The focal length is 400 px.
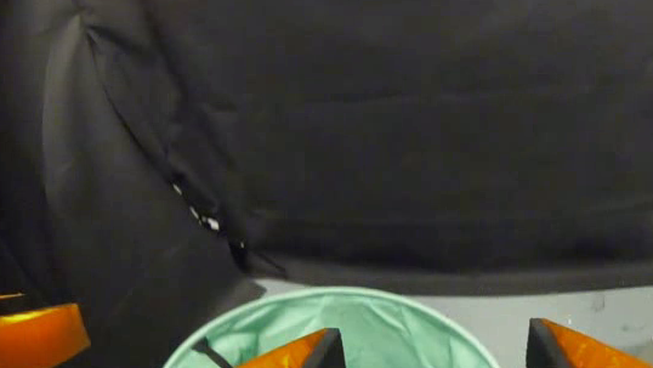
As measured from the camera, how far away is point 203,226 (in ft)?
3.58

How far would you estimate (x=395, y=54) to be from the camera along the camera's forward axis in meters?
0.68

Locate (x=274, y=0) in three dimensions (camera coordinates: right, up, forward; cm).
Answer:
(-12.2, 40.0, 68.5)

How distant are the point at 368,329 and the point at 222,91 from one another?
2.083ft

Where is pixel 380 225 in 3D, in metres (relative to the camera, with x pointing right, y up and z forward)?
(0.129, -0.115, 0.936)

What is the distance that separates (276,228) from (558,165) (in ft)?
2.41

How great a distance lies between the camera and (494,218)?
0.83 metres

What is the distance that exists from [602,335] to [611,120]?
596 mm

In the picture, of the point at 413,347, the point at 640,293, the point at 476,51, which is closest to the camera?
the point at 413,347

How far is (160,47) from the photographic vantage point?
32.83 inches

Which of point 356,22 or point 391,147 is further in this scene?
point 391,147

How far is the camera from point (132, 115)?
902 millimetres

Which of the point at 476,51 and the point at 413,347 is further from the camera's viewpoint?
the point at 476,51

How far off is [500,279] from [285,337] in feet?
2.13

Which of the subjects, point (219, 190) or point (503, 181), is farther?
point (219, 190)

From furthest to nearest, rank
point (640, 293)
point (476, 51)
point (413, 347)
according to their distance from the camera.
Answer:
point (640, 293) > point (476, 51) > point (413, 347)

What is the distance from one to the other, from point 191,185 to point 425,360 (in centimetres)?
78.9

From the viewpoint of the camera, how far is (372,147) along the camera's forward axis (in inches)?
32.02

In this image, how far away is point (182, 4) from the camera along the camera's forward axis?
737mm

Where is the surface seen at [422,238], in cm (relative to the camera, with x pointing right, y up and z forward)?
(23.3, -15.4, 92.3)

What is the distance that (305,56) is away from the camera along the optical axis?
73.6 centimetres

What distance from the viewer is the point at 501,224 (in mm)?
832

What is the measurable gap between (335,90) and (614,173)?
64.5 cm
